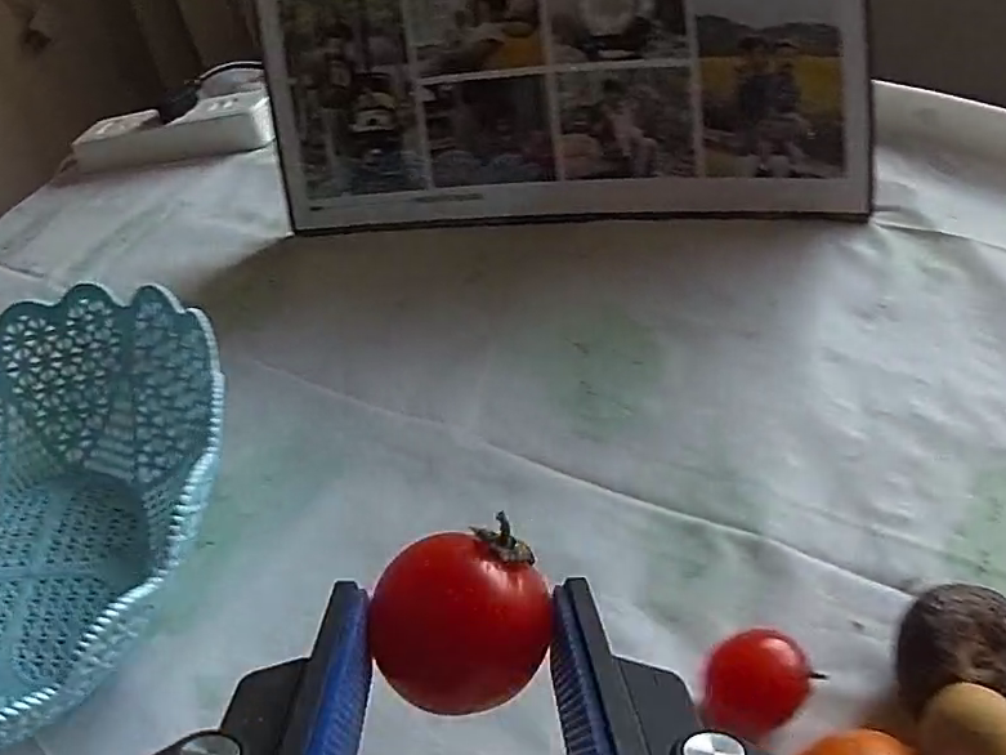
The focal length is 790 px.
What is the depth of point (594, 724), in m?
0.087
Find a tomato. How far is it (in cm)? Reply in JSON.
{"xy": [464, 607], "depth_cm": 11.3}
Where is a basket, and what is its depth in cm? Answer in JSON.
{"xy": [92, 403], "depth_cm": 31.4}
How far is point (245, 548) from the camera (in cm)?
26.4
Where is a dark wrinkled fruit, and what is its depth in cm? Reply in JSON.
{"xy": [957, 630], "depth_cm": 16.4}
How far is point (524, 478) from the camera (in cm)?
26.1
